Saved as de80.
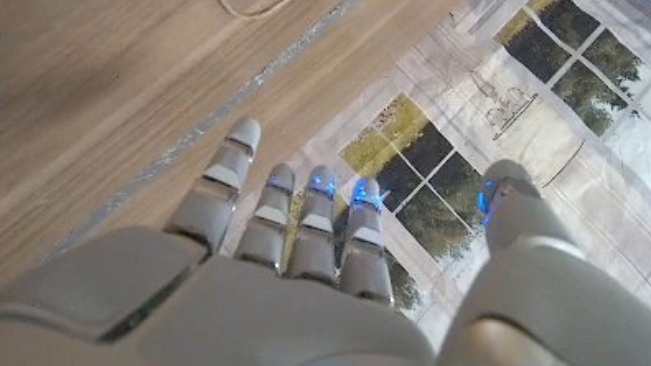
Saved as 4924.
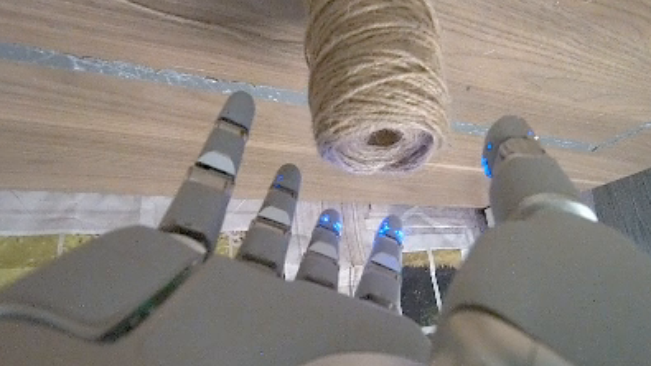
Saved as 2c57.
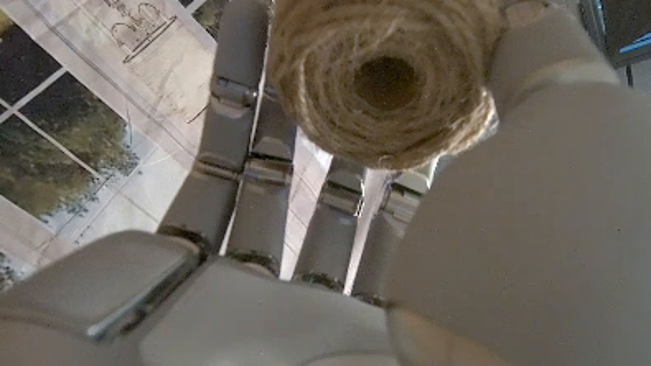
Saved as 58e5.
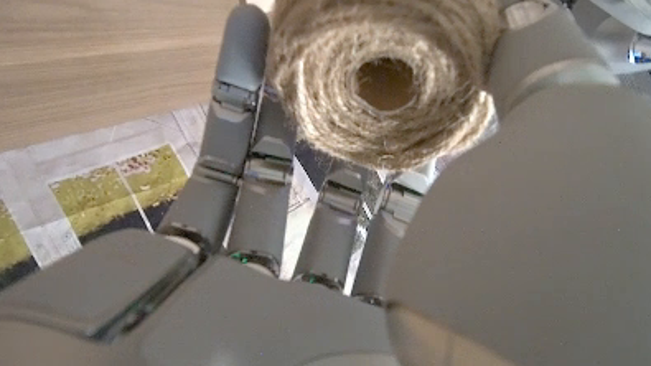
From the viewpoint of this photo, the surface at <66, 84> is thirty-eight centimetres away.
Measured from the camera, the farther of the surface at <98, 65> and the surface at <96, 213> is the surface at <96, 213>.
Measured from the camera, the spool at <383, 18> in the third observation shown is eight centimetres away.
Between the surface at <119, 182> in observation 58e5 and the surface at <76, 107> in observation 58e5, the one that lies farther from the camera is the surface at <119, 182> in observation 58e5.
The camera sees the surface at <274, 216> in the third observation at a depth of twelve centimetres.
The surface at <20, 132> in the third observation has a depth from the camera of forty-three centimetres.
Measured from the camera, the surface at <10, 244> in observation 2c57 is forty-one centimetres away.
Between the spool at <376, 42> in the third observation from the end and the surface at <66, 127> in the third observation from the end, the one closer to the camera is the spool at <376, 42> in the third observation from the end.
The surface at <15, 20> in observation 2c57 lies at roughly forty-five centimetres from the camera.
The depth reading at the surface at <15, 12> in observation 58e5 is twenty-eight centimetres.
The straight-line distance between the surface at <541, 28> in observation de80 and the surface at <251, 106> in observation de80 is fifty-seven centimetres.
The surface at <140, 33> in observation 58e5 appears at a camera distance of thirty-seven centimetres.
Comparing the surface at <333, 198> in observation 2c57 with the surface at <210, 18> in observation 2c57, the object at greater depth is the surface at <210, 18> in observation 2c57.
